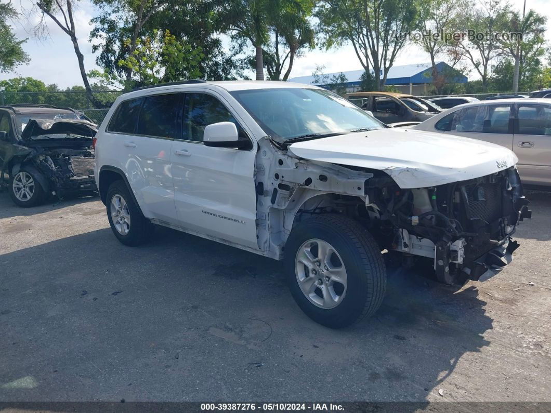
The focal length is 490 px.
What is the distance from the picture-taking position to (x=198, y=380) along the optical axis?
338 cm

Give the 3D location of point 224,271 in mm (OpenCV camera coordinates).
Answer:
(-567, 720, 5410)

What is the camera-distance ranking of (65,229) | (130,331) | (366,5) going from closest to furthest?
(130,331) → (65,229) → (366,5)

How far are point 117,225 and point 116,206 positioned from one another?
9.9 inches

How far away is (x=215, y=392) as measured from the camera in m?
3.22

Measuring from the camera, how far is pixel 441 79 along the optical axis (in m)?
41.2

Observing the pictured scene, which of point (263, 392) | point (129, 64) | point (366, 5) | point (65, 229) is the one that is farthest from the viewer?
point (366, 5)

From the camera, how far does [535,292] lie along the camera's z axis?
4602 millimetres

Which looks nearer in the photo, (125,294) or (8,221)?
(125,294)

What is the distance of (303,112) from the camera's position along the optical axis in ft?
16.0

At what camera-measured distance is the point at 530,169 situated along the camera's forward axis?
299 inches

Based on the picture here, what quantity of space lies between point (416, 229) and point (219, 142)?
73.5 inches

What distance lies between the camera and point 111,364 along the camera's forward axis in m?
3.63

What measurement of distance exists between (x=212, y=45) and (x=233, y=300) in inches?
954

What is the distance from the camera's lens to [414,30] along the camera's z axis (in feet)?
112

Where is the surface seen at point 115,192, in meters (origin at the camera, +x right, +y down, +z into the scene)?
(-2.07, -0.18, 6.34)

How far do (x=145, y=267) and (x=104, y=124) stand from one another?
84.3 inches

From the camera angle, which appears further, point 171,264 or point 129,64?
point 129,64

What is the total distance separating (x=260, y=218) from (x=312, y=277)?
0.76 m

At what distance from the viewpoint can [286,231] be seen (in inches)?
175

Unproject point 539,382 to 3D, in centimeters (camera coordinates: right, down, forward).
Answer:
(173, 115, 321)

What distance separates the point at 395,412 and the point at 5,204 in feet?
30.1

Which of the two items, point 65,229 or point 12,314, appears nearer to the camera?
point 12,314
